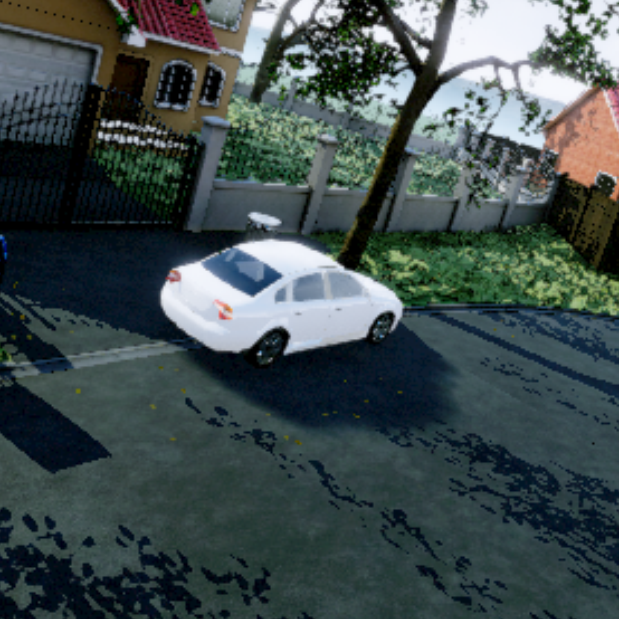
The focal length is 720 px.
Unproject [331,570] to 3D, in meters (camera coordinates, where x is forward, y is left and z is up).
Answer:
(7.25, -0.25, -2.39)

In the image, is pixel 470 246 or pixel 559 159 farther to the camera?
pixel 559 159

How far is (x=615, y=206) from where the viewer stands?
2361 centimetres

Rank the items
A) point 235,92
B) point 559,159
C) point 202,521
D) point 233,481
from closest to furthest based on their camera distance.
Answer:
point 202,521
point 233,481
point 559,159
point 235,92

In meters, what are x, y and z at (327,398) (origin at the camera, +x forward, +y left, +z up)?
(10.43, -0.29, -1.18)

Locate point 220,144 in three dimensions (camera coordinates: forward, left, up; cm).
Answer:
(1507, 187, 359)

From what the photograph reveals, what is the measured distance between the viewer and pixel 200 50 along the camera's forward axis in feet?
75.3

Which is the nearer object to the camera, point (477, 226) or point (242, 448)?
point (242, 448)

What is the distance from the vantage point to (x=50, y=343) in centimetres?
981

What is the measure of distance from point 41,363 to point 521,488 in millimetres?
6282

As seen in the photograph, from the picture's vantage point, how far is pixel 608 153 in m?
30.2

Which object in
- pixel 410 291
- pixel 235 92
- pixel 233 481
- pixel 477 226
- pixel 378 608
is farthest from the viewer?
pixel 235 92

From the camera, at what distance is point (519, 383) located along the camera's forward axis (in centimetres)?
1292

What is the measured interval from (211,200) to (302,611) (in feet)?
34.8

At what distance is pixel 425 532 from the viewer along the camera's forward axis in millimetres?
8177

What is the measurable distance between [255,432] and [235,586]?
2545 mm

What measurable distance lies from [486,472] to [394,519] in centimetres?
202

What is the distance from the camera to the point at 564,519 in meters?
9.16

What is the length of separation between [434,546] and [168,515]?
9.16 feet

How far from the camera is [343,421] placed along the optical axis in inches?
392

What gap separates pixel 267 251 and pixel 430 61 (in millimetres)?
6701

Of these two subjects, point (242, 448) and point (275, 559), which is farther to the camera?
point (242, 448)

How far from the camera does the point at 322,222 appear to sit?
61.9 feet
